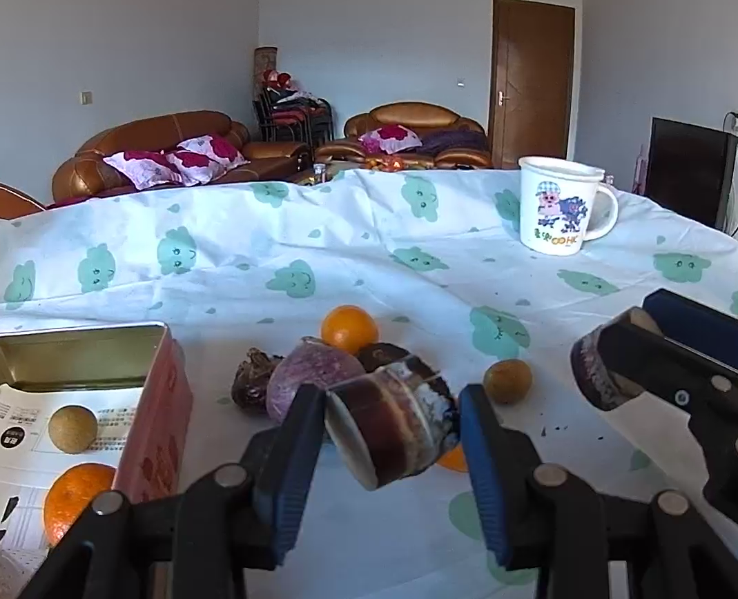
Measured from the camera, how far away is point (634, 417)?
20.3 centimetres

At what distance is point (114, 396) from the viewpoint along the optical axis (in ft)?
0.73

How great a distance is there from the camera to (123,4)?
217.2 centimetres

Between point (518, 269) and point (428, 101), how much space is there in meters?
4.15

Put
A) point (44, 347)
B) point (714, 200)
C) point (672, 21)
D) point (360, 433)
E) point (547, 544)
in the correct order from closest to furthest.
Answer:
point (547, 544) < point (360, 433) < point (44, 347) < point (714, 200) < point (672, 21)

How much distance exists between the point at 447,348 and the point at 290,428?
0.19m

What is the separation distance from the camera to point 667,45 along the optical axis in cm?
181.3

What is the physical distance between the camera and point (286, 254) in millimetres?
413

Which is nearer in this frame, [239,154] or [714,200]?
[714,200]

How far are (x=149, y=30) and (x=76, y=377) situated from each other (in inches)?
139.37

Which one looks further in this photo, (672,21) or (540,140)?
(540,140)

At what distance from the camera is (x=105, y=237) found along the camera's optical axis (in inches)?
15.31

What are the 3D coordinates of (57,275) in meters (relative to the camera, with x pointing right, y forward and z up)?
(-0.325, 0.352, 0.023)

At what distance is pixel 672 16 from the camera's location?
1.66m

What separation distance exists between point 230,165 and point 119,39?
54.65 inches

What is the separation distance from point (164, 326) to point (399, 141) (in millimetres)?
3480

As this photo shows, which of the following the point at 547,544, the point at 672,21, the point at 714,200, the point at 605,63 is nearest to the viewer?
the point at 547,544

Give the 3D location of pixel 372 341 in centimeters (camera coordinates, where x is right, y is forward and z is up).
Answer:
(0.2, 25.6, -2.5)

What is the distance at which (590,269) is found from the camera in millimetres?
401

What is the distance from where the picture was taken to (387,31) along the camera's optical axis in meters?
3.77

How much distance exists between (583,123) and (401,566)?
4457 mm

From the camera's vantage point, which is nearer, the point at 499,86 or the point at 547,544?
the point at 547,544

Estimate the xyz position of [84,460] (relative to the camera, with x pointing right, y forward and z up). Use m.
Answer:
(-0.151, 0.175, -0.086)
